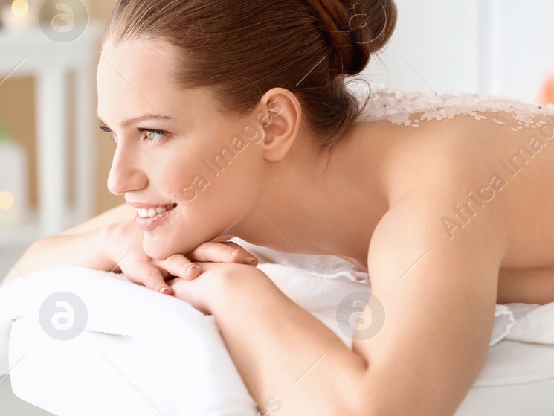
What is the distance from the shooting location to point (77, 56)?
2.86 meters

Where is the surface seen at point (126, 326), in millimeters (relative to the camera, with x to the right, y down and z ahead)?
(-125, 98, 938)

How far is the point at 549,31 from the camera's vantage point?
3160 millimetres

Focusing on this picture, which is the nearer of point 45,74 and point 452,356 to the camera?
point 452,356

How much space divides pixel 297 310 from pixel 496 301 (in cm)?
25

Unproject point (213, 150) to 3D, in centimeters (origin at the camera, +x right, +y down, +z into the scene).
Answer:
(-6, -5, 105)

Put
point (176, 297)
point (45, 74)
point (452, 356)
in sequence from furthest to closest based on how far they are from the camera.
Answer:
point (45, 74)
point (176, 297)
point (452, 356)

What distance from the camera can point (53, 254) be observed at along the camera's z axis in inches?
49.9

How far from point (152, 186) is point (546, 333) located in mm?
379

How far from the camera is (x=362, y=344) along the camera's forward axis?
884 mm

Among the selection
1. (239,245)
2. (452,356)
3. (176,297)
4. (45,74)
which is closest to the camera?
(452,356)

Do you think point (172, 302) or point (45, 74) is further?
point (45, 74)

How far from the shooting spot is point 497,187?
3.39 ft

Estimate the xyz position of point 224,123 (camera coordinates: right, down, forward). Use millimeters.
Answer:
(-48, -78, 1049)

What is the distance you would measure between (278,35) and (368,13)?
112 millimetres

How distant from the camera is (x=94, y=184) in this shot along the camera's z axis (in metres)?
3.48

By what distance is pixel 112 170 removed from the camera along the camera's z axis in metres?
1.06

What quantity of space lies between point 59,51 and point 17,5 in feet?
0.55

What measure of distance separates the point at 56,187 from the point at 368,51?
6.12ft

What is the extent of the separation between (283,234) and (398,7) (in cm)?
260

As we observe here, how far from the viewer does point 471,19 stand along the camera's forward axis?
11.2 ft

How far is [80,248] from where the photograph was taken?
1206mm

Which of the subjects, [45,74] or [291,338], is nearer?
[291,338]
